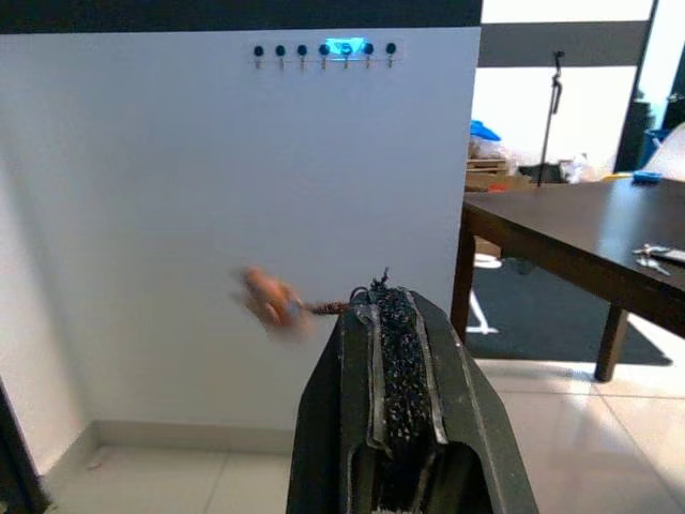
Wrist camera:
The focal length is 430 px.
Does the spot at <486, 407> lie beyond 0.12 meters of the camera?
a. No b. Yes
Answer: a
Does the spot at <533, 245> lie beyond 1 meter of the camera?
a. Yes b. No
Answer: b
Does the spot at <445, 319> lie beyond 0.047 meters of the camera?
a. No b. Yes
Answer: b
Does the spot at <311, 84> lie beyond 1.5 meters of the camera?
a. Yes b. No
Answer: b
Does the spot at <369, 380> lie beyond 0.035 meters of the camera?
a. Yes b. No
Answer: a
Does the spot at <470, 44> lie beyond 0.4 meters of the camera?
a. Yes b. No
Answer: a
